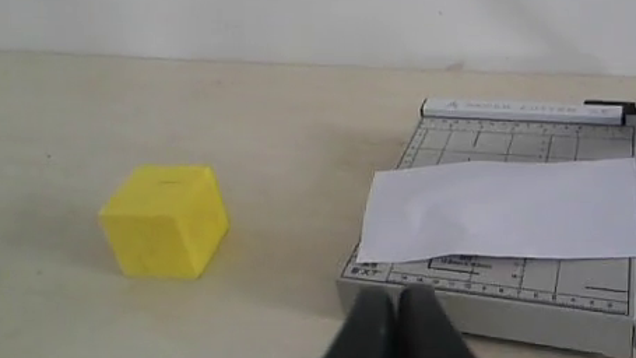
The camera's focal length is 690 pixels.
A puck slides from the cube @ (164,223) horizontally toward the right border of the image. Will it go over the image's central vertical line? Answer: Yes.
The cube @ (164,223) would fall on which page of a book spread, left or right, if the image is printed as-is? Answer: Left.
If you guide a person sharing the camera's view toward the paper @ (495,209) by clock directions, with 12 straight ahead, is it closer to 3 o'clock or 9 o'clock? Answer: 3 o'clock.
